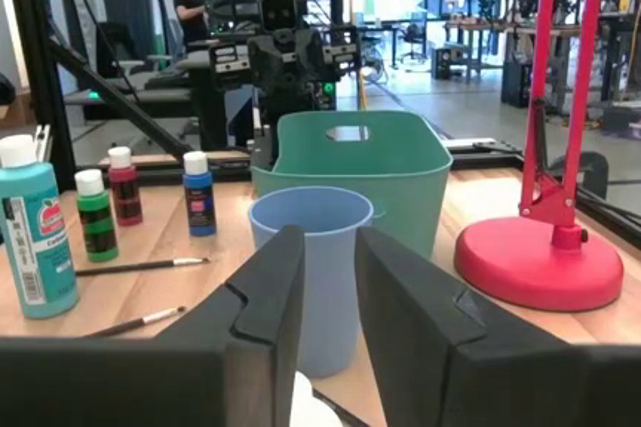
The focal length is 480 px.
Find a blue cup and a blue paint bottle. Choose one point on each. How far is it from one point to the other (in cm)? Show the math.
Blue cup: pixel (328, 211), depth: about 36.7 cm
Blue paint bottle: pixel (24, 180), depth: about 39.6 cm
Offset in the image plane: about 25.0 cm
Depth offset = 39.6 - 36.7 = 2.9 cm
Distance = sqrt(offset in the image plane^2 + depth offset^2) = sqrt(25.0^2 + 2.9^2) = 25.2 cm
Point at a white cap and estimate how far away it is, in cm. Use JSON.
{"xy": [15, 147], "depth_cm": 39.8}
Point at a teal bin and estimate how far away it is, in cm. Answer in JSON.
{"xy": [321, 159], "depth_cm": 66.6}
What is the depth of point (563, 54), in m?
4.47
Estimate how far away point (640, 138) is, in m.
3.78
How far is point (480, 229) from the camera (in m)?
0.51
